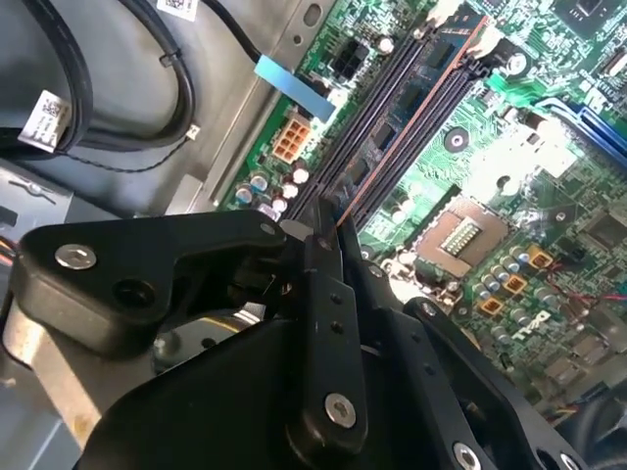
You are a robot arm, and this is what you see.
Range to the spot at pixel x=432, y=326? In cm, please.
That's 10.7 cm.
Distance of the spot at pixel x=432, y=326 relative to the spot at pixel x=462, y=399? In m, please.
Just about 0.020 m.
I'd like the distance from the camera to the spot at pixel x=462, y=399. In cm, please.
It's roughly 9.3 cm from the lens.
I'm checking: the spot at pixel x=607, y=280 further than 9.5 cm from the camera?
yes
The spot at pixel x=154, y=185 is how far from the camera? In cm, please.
It's 20.2 cm away.
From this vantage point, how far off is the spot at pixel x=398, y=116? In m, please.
Estimated at 0.154 m.
